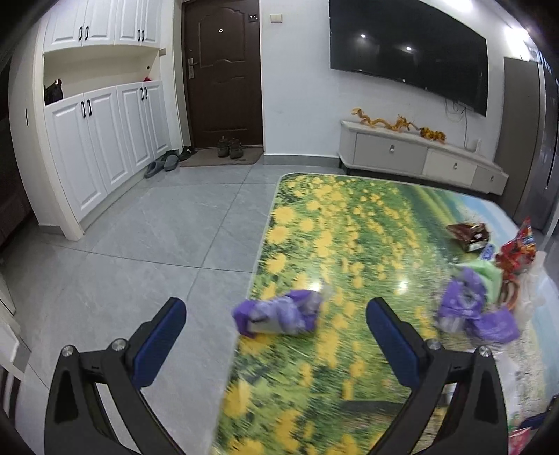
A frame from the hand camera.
**Question:** Find the distance between the spot at 304,392 and the camera. Answer in cm.
**Answer:** 12.2

**Question:** Along the viewing direction, how far away is the spot at 193,188 (cm)?
**Answer:** 146.1

**Question:** What's the depth to the spot at 236,291 (cm)?
**Answer:** 76.3

**Question:** Who is nearer to the camera, the spot at 368,404 or the spot at 258,89?
**Answer:** spot at 368,404

